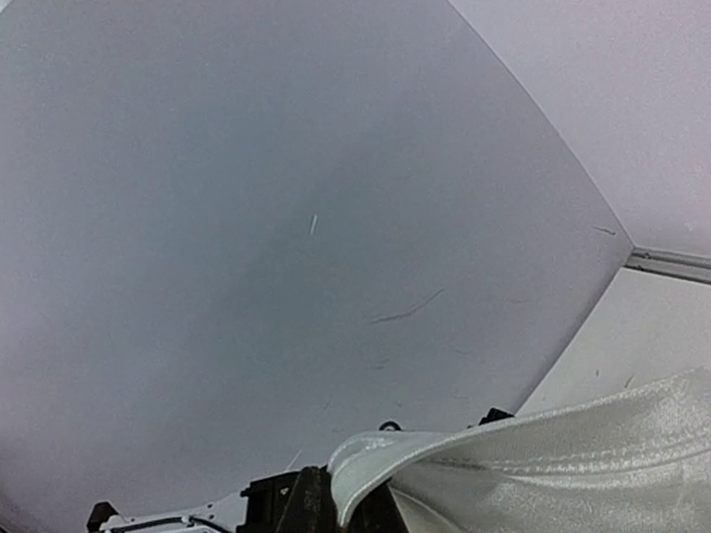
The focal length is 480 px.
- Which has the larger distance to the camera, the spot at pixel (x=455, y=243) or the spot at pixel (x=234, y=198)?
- the spot at pixel (x=455, y=243)
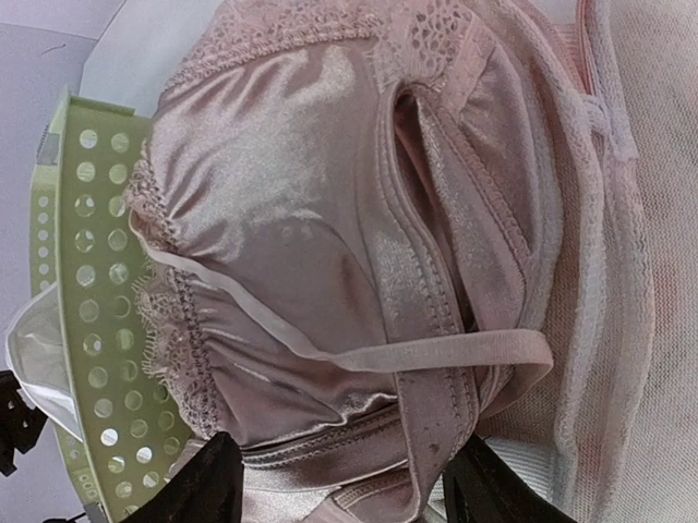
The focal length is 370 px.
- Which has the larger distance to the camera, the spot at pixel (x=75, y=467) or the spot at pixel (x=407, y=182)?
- the spot at pixel (x=75, y=467)
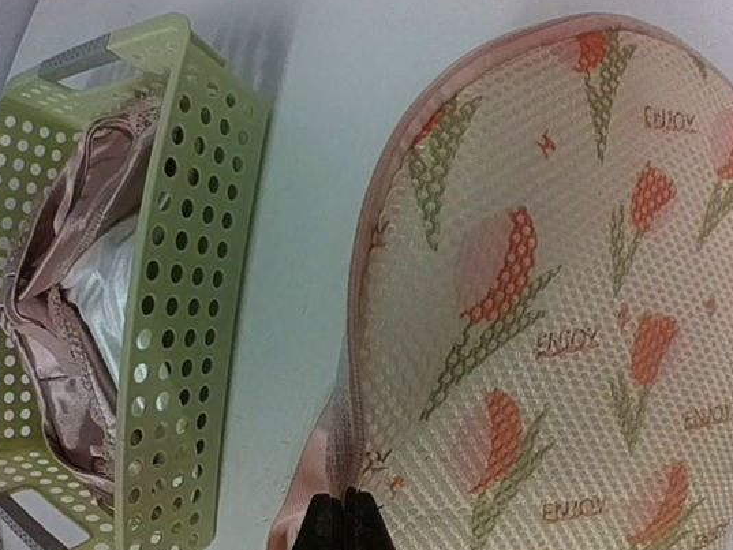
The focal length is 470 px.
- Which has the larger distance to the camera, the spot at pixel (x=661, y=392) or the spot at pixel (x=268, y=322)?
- the spot at pixel (x=268, y=322)
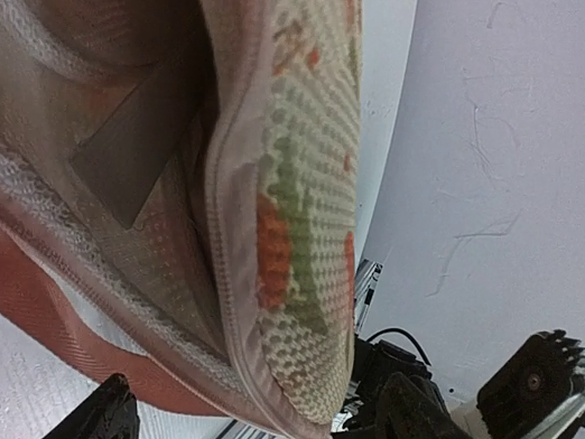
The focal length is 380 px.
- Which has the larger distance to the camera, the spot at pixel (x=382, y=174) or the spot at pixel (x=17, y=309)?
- the spot at pixel (x=382, y=174)
